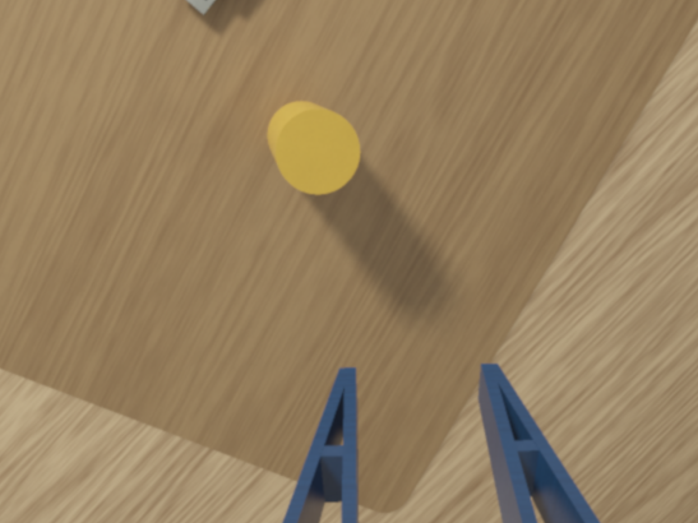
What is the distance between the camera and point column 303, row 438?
0.331 m.

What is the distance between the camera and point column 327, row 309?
0.315 m.

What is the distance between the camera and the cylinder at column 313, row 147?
0.235 m.

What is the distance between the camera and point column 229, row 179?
0.292 m.

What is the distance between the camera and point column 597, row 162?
0.317 m.

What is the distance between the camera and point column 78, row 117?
0.276 m.

